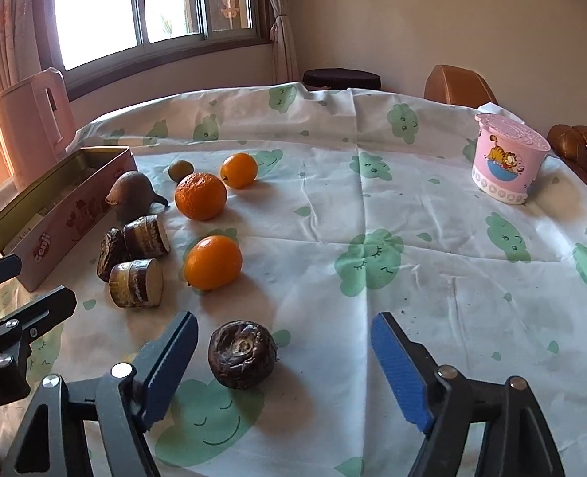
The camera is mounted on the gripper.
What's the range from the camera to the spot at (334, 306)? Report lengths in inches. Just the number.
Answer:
6.5
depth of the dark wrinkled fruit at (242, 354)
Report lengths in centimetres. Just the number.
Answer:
12.2
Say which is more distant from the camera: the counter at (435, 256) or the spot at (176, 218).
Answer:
spot at (176, 218)
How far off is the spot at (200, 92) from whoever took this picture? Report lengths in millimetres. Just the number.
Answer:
387
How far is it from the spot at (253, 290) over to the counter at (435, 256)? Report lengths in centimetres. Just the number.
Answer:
14.0
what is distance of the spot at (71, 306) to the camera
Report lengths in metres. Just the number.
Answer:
0.114
